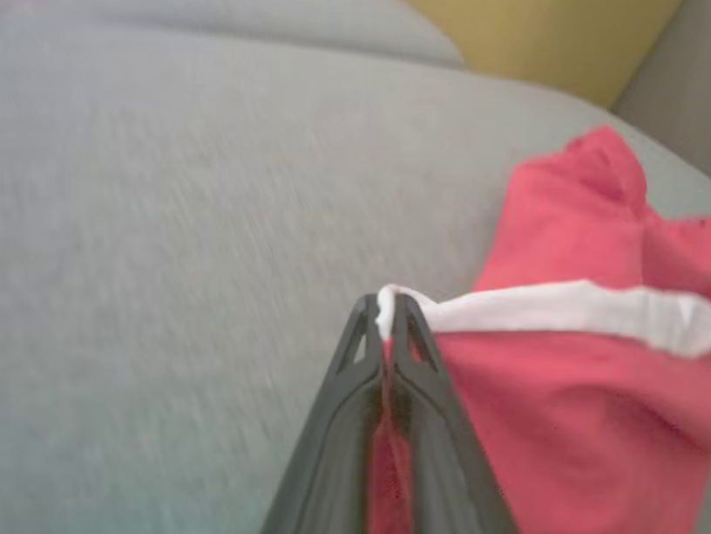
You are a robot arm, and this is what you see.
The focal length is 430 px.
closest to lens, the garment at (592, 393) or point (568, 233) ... The garment at (592, 393).
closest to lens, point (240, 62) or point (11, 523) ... Point (11, 523).
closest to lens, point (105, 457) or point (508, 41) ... Point (105, 457).
